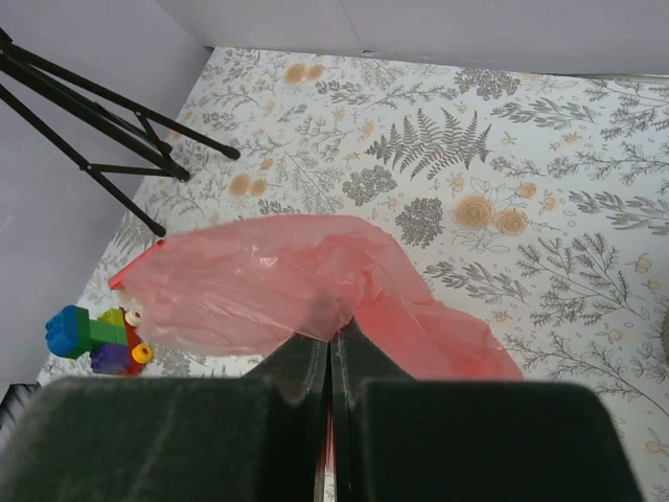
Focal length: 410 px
**Say how far the point at (479, 296) is from the point at (59, 98). Use centimeters. Tell me briefly.**
Close to 56.2 cm.

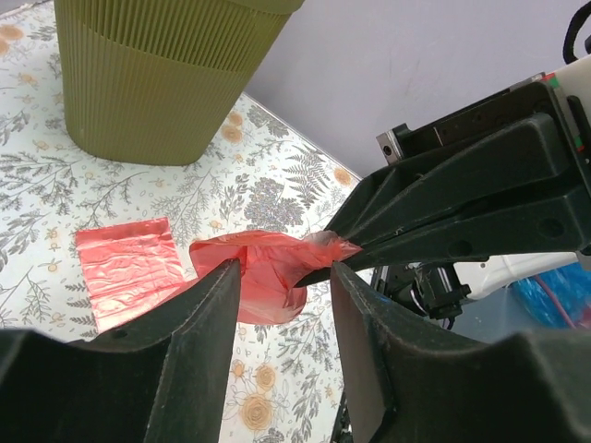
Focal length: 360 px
**Say how far the point at (411, 67) is from the point at (63, 154). Use centimeters. Tell me briefly.**
Close to 57.1 cm.

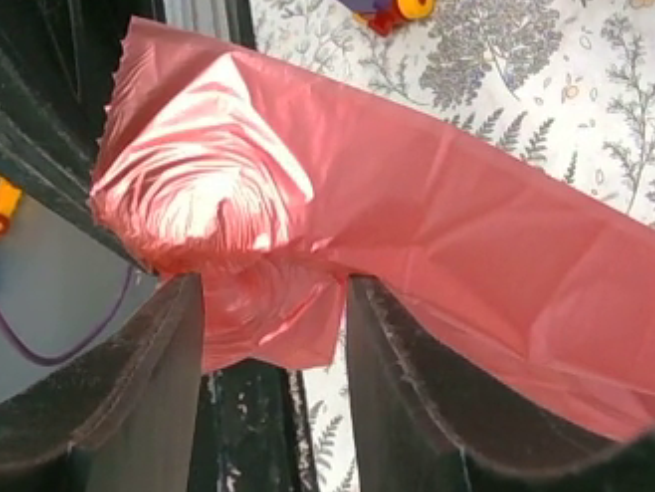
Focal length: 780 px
**Say how far the point at (22, 307) is from the point at (480, 319). Use centimeters. Tell me briefly.**
Close to 80.7 cm.

